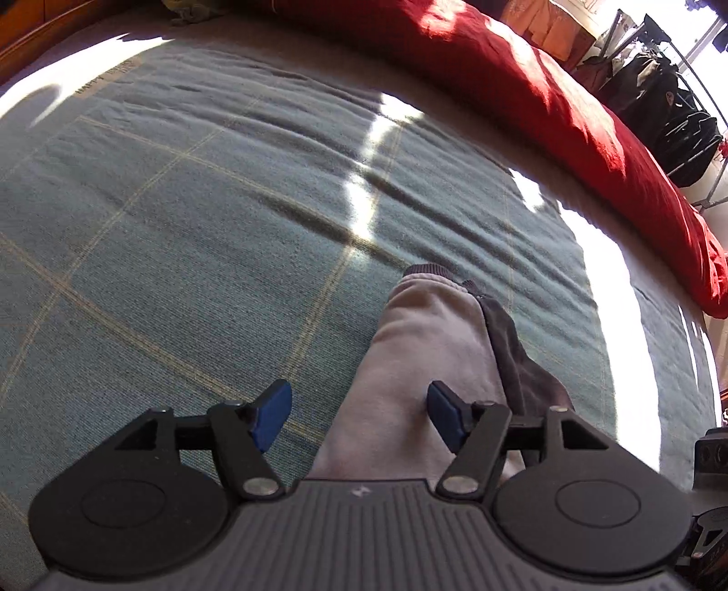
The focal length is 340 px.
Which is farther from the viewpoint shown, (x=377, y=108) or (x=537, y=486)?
(x=377, y=108)

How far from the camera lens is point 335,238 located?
0.833 ft

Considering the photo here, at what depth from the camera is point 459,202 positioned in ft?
1.129

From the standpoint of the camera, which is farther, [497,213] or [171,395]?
[497,213]

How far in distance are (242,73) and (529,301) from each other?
0.429m

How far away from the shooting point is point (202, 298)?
0.636 ft

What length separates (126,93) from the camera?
0.253 m

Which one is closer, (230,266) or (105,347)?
(105,347)

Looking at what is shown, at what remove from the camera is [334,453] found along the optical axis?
0.145 meters

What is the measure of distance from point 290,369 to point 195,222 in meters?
0.124

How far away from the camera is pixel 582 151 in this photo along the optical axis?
1.601 ft

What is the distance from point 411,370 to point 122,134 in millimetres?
320

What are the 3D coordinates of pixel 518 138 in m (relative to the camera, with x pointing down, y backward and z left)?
(-0.308, -0.511, -0.287)

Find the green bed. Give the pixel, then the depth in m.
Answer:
[182,218], 0.212 m

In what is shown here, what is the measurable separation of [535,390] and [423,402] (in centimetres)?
9.9

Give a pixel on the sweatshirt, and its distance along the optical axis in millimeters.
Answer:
[423,364], 175 millimeters

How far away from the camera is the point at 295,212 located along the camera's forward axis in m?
0.251

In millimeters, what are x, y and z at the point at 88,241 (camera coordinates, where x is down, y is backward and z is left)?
(-47, -177, 190)

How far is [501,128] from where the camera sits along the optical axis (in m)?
0.503
